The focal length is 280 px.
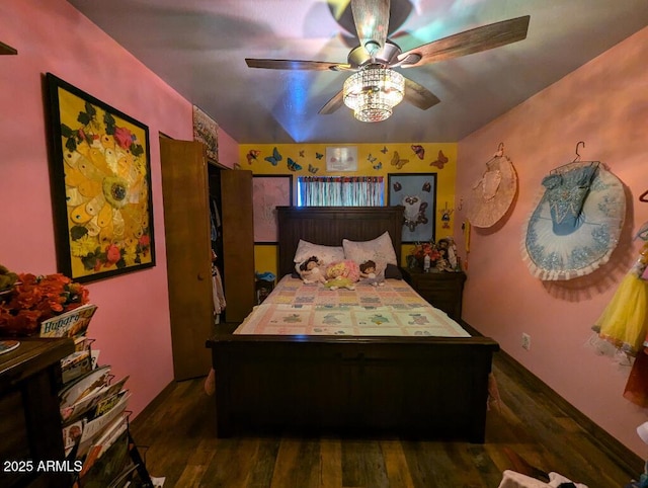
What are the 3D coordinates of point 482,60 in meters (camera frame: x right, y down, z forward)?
(0.98, -1.14, 1.71)

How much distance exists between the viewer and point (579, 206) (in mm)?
1731

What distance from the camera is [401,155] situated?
11.6 ft

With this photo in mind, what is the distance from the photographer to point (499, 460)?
4.99 feet

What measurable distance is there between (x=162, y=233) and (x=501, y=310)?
3.04 meters

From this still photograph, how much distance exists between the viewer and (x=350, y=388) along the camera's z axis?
5.35 ft

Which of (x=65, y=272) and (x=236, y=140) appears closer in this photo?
(x=65, y=272)

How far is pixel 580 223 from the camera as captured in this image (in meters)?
1.73

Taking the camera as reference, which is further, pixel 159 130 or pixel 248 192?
pixel 248 192

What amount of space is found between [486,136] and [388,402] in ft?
9.05

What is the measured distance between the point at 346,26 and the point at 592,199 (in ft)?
5.77

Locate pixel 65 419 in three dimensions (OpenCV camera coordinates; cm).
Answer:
(-81, 55, 86)

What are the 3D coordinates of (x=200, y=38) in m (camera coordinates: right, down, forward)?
(-0.67, -1.12, 1.50)

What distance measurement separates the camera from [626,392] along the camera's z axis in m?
1.40

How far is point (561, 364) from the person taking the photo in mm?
1952

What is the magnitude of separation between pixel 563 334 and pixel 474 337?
0.86 metres

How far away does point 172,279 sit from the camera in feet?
7.11

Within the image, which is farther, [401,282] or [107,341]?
[401,282]

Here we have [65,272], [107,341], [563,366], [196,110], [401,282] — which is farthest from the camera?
[401,282]

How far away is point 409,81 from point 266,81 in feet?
3.25

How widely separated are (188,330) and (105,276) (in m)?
0.91

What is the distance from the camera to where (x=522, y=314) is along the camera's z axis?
234cm

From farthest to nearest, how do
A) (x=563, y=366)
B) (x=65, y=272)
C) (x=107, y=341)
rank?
(x=563, y=366) > (x=107, y=341) > (x=65, y=272)
